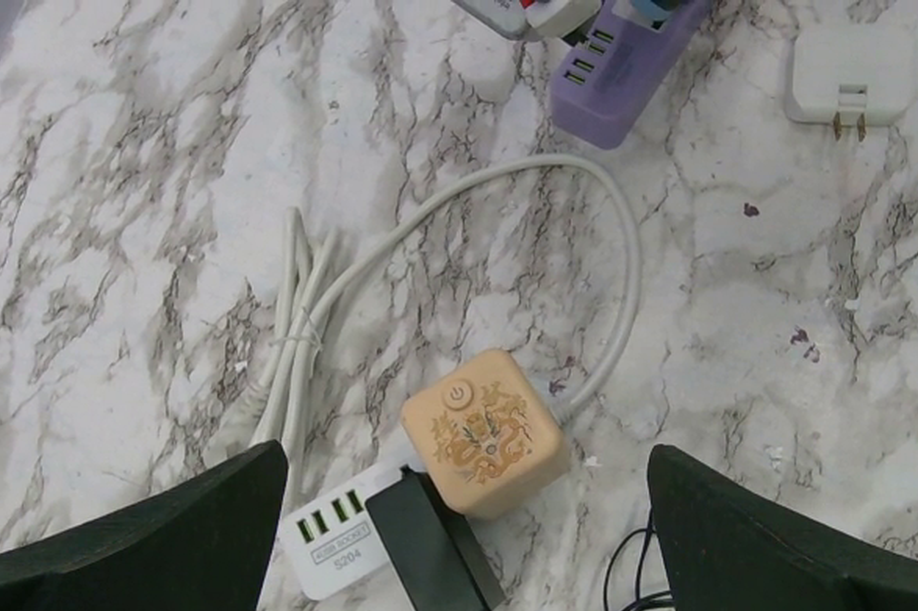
<question>Can you tell me whether moving the gripper 10 centimeters forward would bring its fingertips beyond the purple power strip? Return a boolean.</question>
<answer>False</answer>
<question>If the purple power strip stays put, which way does the black adapter go to reach it, right or left?</question>
<answer>Right.</answer>
<question>Considering only the vertical axis of the image, is the purple power strip down or up from the black adapter?</question>
<answer>Up.</answer>
